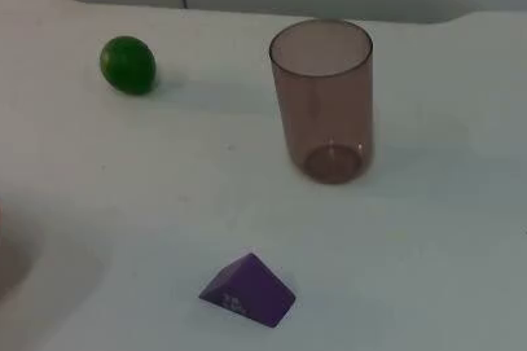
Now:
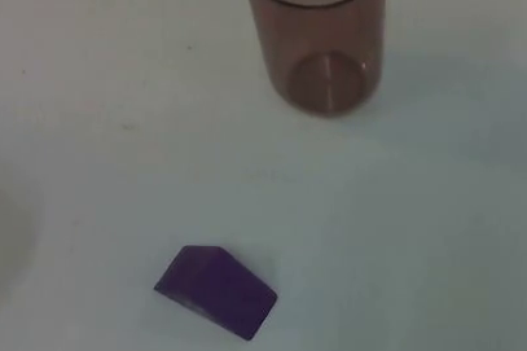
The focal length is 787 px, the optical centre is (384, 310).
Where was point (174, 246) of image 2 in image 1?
[214, 270]
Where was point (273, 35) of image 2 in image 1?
[293, 107]
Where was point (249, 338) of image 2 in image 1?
[273, 326]
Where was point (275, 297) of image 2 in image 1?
[294, 297]
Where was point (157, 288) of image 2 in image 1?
[201, 296]
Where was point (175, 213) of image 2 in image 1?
[216, 248]
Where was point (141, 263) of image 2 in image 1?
[189, 281]
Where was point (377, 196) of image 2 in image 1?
[374, 231]
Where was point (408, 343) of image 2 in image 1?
[403, 325]
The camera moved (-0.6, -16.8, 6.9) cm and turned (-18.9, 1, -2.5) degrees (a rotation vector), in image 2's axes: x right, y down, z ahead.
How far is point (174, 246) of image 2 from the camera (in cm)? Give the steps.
Same point in image 1: (214, 270)
Lens distortion: small
With the camera's turn undone = (214, 270) rotated by (18.9, -1, 2.5) degrees = (194, -14)
Shift in y = -14 - 246 = -260 px
Pixels from centre = -14 - 310 = -324 px
Depth = (focal length · move down - pixels from centre · move ahead) / shift = (787 · (-16.8) - (-324) · 6.9) / (-260) = (-13221.6 - (-2235.6)) / (-260) = -10986 / (-260) = 42.3 cm
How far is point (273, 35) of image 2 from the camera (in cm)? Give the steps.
Same point in image 1: (293, 107)
Lens distortion: small
With the camera's turn undone = (293, 107) rotated by (18.9, -1, 2.5) degrees = (280, -214)
Shift in y = -214 - 35 = -249 px
Pixels from centre = -214 - 310 = -524 px
Depth = (focal length · move down - pixels from centre · move ahead) / shift = (787 · (-16.8) - (-524) · 6.9) / (-249) = (-13221.6 - (-3615.6)) / (-249) = -9606 / (-249) = 38.6 cm
